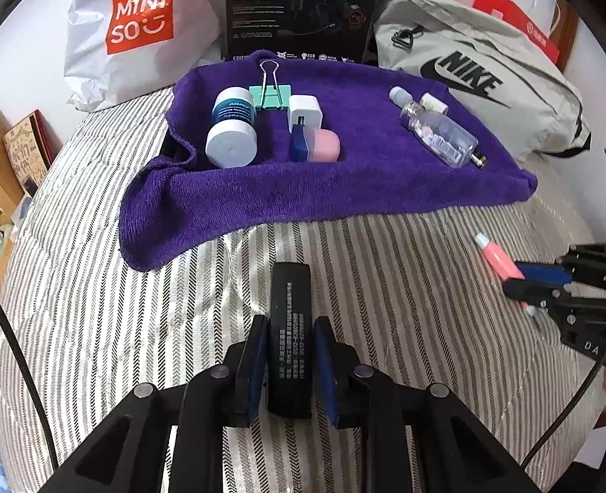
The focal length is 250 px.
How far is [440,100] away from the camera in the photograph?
0.873 ft

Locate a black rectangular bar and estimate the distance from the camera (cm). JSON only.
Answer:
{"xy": [290, 336], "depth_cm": 11.1}

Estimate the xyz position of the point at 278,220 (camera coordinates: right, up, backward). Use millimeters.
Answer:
(-15, 16, -156)

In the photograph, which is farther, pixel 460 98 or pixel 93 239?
pixel 460 98

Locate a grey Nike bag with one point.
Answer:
(479,81)

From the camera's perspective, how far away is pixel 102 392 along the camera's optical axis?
89 mm

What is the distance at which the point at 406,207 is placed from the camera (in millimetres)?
167

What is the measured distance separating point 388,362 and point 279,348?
59 millimetres

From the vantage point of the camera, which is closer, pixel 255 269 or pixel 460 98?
pixel 255 269

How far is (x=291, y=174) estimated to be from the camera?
13.3 centimetres

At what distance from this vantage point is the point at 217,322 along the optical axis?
122 millimetres

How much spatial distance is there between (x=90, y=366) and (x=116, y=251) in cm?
7.7

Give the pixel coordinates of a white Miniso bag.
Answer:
(130,36)

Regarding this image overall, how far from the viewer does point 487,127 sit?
10.67 inches

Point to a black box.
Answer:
(298, 15)

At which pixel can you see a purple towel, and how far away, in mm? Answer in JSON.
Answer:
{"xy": [335, 188], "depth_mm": 143}

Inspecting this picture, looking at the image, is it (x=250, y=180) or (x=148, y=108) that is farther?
(x=148, y=108)

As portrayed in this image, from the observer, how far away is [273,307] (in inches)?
4.64

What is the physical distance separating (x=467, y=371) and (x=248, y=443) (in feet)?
0.43

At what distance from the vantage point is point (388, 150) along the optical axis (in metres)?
0.21

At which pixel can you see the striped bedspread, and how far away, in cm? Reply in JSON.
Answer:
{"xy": [130, 303], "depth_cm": 12.0}

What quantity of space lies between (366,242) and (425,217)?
2.34 inches

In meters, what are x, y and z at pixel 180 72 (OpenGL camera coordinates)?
(-0.160, 0.237, -0.250)
